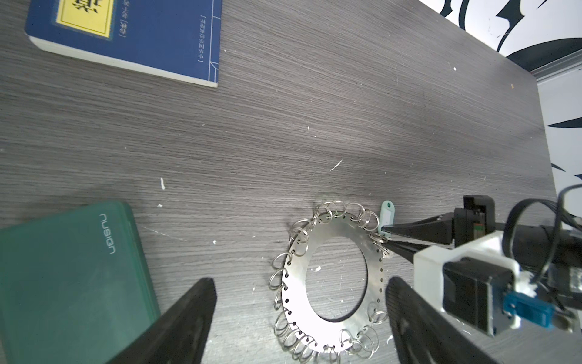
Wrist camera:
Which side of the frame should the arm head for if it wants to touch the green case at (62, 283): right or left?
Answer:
left
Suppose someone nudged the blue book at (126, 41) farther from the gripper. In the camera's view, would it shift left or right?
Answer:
left
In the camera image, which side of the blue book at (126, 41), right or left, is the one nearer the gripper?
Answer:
right
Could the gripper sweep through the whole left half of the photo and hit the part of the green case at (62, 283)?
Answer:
yes
